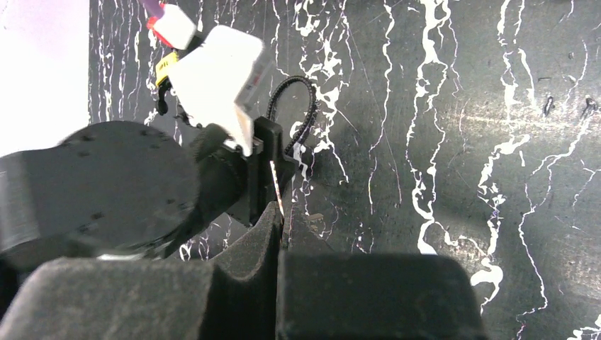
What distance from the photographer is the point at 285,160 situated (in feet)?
0.940

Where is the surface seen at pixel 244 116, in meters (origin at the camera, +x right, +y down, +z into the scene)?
(-0.036, -0.036, 0.195)

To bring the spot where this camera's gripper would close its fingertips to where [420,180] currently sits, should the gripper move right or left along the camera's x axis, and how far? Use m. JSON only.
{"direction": "right", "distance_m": 0.111}

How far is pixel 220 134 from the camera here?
0.210m

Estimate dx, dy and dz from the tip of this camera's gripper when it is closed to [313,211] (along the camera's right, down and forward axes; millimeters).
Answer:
(21, 23, 181)

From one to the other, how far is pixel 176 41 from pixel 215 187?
3.76 inches

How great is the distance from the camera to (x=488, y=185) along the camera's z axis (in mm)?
236

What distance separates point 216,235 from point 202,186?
0.236 meters

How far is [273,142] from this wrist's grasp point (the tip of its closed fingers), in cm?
8.7

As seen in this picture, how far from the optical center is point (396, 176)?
0.910ft

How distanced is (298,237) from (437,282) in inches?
2.57

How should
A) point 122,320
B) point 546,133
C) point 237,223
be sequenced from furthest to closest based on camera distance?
1. point 237,223
2. point 546,133
3. point 122,320

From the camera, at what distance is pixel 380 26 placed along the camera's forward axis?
283mm

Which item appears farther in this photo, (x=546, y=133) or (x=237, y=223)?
(x=237, y=223)

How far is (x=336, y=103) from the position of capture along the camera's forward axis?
312 mm

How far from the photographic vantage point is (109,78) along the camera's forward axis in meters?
0.602

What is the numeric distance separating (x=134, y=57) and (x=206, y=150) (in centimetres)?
45.4

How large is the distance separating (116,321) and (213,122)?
19.3 centimetres

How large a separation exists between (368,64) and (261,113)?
0.140 m

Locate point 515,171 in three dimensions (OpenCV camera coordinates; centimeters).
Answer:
(15.9, -0.2, 22.6)

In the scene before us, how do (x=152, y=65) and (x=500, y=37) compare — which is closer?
(x=500, y=37)

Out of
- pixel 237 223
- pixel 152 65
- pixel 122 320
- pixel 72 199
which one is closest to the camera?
pixel 122 320

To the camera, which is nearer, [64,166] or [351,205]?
[64,166]

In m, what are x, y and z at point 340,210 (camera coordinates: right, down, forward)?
(0.040, 0.038, 0.311)

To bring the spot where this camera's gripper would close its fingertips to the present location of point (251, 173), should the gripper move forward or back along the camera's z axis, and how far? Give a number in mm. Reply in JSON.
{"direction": "forward", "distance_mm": 74}

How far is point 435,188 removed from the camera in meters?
0.258

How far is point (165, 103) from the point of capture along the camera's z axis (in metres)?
0.463
